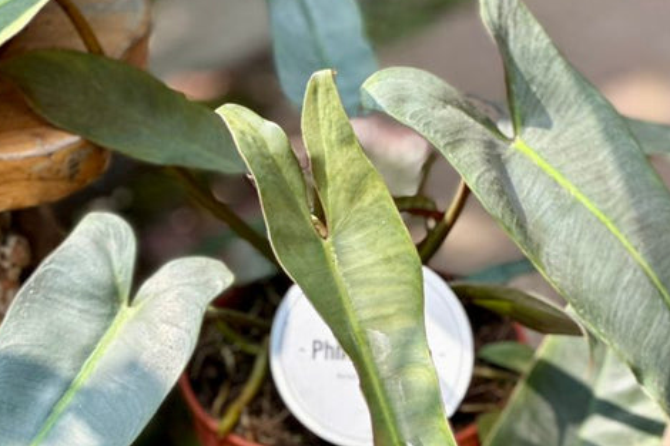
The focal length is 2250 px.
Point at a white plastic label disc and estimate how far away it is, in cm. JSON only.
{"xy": [335, 375], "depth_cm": 88.9}
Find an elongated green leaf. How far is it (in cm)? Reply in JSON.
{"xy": [397, 402], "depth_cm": 74.5}
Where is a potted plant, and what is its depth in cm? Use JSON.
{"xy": [234, 355], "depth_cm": 96.5}
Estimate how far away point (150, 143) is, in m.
0.861
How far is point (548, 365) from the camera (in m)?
0.896
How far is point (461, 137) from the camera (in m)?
0.762
